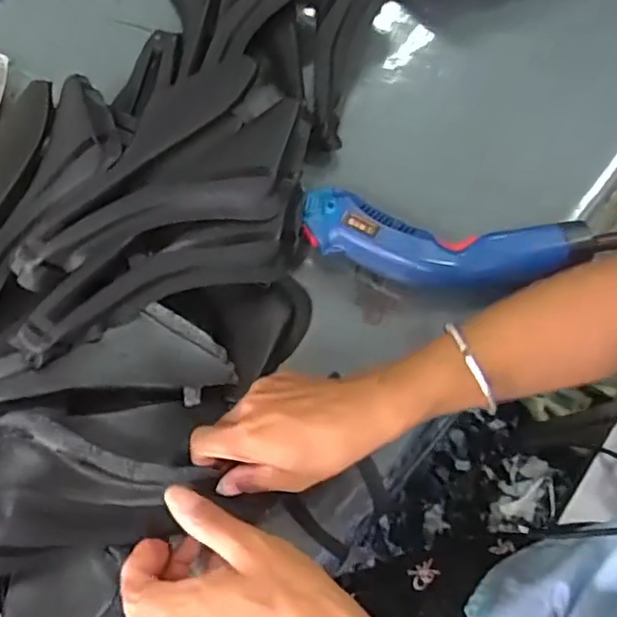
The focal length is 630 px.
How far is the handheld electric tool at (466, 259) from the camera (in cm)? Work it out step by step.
Opposite edges: (303, 224), (573, 261)
Actual size across the view ~ 20.9 cm
Size in pixels = sqrt((573 - 303)**2 + (261 - 224)**2) = 273 px
Distance = focal length * actual size / size in pixels = 630 * 20.9 / 273 = 48.2 cm
